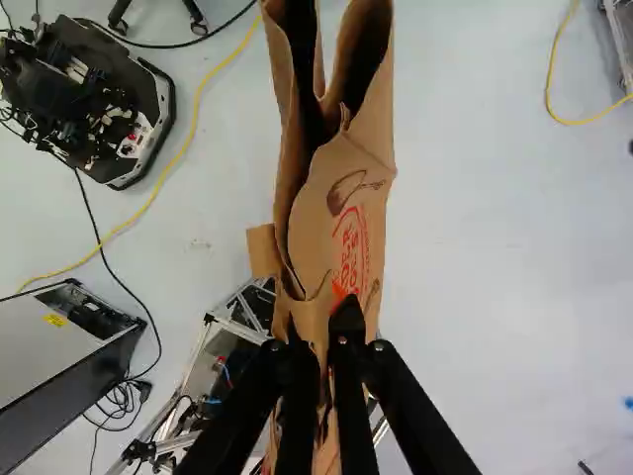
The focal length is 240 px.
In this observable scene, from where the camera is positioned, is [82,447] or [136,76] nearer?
[136,76]

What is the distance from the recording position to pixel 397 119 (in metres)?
0.977

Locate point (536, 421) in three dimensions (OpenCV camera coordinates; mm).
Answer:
(1079, 894, 1156)

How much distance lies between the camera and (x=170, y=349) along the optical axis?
1.246 metres

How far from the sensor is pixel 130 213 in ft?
3.711

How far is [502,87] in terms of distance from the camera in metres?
0.926

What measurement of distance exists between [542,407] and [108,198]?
238.4cm

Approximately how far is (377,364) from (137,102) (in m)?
1.274

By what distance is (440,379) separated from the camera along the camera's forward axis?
1.166 metres

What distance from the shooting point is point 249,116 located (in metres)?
1.021

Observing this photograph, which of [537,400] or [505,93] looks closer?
[505,93]

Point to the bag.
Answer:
(337, 212)

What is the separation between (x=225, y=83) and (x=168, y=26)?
0.346m

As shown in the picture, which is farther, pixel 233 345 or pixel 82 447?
pixel 82 447

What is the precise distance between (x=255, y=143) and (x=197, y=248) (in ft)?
1.868

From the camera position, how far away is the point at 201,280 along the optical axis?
117.0 cm

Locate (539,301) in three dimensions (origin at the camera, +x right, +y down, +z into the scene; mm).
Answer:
(983, 255, 1062)

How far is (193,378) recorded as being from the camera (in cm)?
65.1
